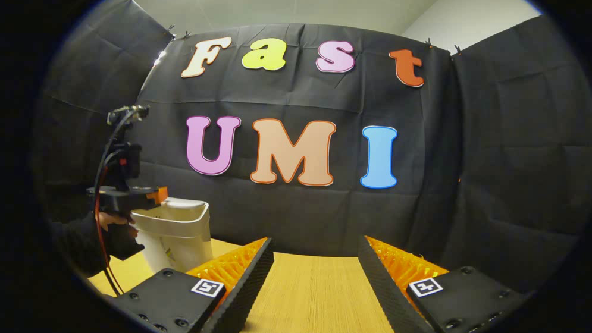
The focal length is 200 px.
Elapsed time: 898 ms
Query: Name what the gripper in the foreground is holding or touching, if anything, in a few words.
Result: Nothing; its jaws are open.
Query: Say the depth of the point at (470, 121). No need to be exact.
Result: 71 cm
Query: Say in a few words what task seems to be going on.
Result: Handling a white bin with grippers.
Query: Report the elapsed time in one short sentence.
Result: The elapsed time is 898 ms.
Query: The wooden desktop at pixel (306, 294) vs the garbage bin at pixel (176, 238), which is nearer the lens?
Result: The garbage bin
Query: Compute the depth of the point at (189, 166) in camera coordinates. No need to be exact.
Result: 83 cm
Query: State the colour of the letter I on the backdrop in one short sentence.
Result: The letter I is blue.
